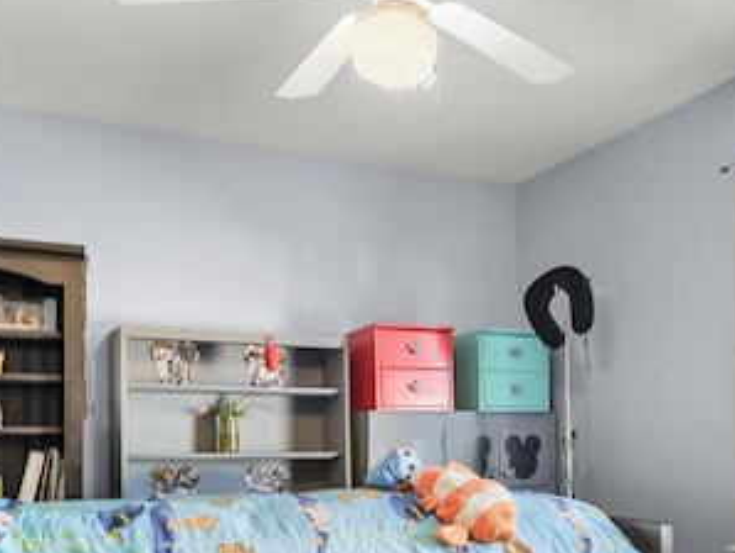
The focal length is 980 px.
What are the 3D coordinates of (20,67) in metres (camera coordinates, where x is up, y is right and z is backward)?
(0.76, -1.27, -3.96)

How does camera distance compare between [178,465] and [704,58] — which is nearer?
[704,58]

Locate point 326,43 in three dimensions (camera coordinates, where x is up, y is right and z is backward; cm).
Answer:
(64, -10, -286)

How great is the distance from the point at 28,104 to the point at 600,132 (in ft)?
8.02

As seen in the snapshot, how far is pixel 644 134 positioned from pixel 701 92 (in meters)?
0.42

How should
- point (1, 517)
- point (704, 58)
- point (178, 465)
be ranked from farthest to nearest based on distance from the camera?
point (178, 465) > point (704, 58) > point (1, 517)

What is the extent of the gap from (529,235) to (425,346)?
3.47ft

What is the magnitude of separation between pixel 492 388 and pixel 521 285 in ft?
2.84

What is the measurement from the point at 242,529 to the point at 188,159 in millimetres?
2177

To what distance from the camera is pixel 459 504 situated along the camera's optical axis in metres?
3.19

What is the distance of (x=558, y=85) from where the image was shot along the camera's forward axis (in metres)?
3.90

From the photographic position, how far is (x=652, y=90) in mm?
3926

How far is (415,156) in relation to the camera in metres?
4.92

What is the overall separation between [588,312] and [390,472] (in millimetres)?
1385

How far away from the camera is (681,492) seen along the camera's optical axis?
3870 mm

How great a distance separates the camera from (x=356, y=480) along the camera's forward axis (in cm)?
445

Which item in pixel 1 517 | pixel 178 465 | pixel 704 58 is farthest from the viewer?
pixel 178 465

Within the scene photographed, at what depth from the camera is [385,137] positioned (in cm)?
464

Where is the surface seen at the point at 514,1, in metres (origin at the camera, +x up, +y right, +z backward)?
(0.87, 0.48, -3.20)

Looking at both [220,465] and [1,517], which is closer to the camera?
[1,517]

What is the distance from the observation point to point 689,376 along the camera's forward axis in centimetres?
388

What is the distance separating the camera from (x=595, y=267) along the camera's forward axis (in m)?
4.57

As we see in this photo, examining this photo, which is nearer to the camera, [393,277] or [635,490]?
[635,490]
